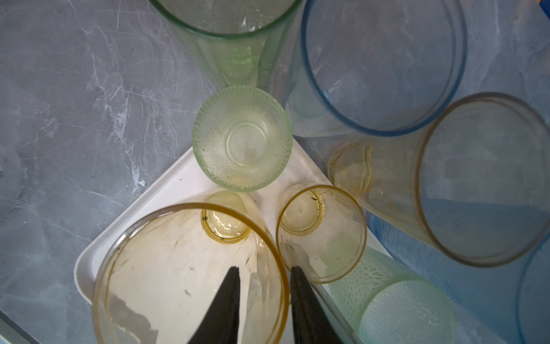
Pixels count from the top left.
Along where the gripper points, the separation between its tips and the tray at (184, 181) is 12.7 centimeters.
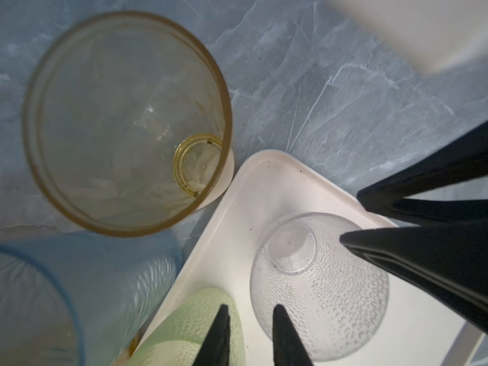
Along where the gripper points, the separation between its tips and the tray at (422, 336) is 7.1 centimeters.
